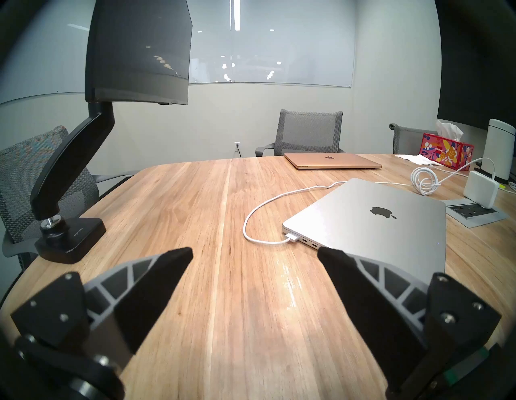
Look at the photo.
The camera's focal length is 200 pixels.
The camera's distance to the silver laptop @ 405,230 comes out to 27.9 centimetres.
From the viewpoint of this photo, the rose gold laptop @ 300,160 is 66.6 centimetres away.
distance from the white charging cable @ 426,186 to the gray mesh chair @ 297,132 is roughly 108.5 centimetres
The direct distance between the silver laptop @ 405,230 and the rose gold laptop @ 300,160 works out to 43.4 centimetres.
